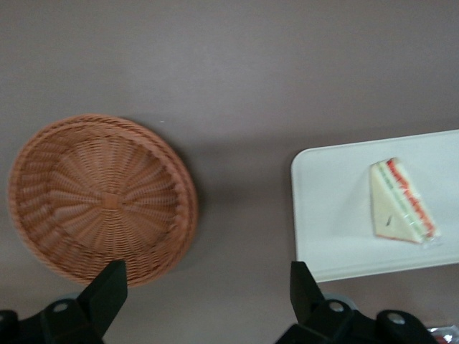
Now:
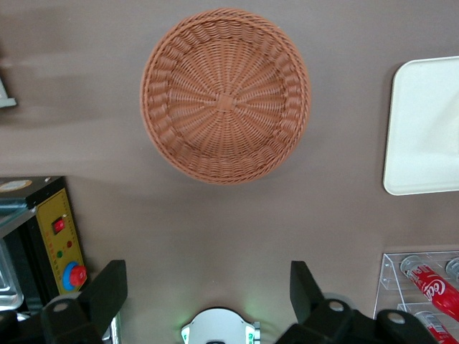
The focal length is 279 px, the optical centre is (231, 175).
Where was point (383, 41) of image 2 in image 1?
[275, 130]
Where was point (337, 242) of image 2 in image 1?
[259, 333]
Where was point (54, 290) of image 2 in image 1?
out of view
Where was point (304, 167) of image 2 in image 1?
[211, 258]
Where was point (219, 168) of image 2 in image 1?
hidden
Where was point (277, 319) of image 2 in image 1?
out of view
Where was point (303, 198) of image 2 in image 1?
[215, 290]
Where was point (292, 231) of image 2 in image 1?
[208, 324]
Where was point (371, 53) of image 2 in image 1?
[265, 142]
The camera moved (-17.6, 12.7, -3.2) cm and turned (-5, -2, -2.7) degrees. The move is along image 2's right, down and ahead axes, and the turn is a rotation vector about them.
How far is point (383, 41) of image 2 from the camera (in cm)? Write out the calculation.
In image 1: (275, 130)
Lens distortion: small
With the camera's turn undone = (275, 130) rotated by (5, 2, 2.7) degrees = (289, 107)
Shift in x = 289 - 383 = -94 px
Pixels from centre = 289 - 231 = 58 px
Depth = (focal length * move right - pixels from centre * move ahead) / shift = (279 * (-17.6) - 58 * (-3.2)) / (-94) = (-4910.4 - (-185.6)) / (-94) = -4724.8 / (-94) = 50.3 cm
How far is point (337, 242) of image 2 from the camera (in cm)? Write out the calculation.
In image 1: (259, 333)
Lens distortion: small
With the camera's turn undone = (259, 333) rotated by (5, 2, 2.7) degrees = (261, 304)
Shift in x = 261 - 337 = -76 px
Pixels from centre = 261 - 231 = 30 px
Depth = (focal length * move right - pixels from centre * move ahead) / shift = (279 * (-17.6) - 30 * (-3.2)) / (-76) = (-4910.4 - (-96)) / (-76) = -4814.4 / (-76) = 63.3 cm
